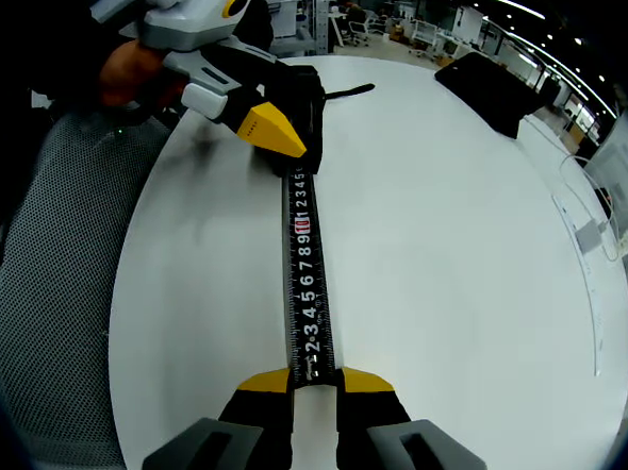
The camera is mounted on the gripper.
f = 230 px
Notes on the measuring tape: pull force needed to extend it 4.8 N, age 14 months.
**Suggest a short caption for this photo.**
Measuring tape stretched across a white table

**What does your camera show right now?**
A black measuring tape with white numbers is stretched over a white table between yellow-tipped gripper fingers at the bottom and another yellow-tipped gripper at the top, with an office in the background.

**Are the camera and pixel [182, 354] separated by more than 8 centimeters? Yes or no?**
yes

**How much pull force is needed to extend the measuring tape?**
Extending the measuring tape needs a pull force of 4.8 N.

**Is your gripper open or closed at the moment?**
Nearly closed, on the tape's end

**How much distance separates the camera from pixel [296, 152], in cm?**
Roughly 15.0 centimeters from the viewpoint.

